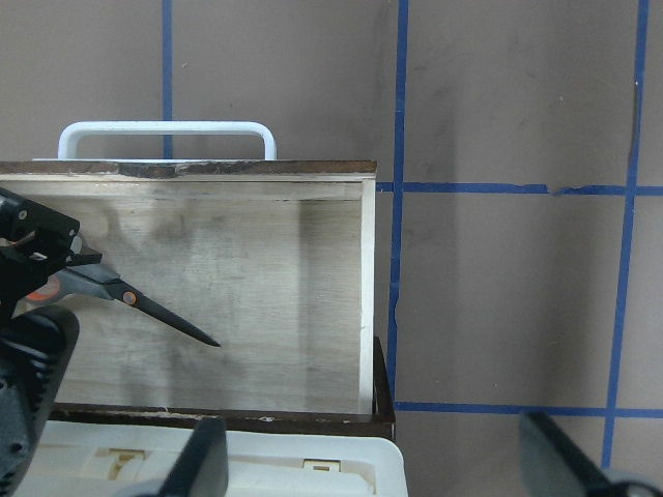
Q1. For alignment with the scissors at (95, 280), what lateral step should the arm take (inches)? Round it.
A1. Left by 8 inches.

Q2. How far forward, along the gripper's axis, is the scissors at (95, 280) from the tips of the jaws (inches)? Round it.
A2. 8 inches.

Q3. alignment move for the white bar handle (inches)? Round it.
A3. Left by 8 inches, then up by 5 inches.

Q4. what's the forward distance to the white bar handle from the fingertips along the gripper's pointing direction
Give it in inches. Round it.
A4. 9 inches.

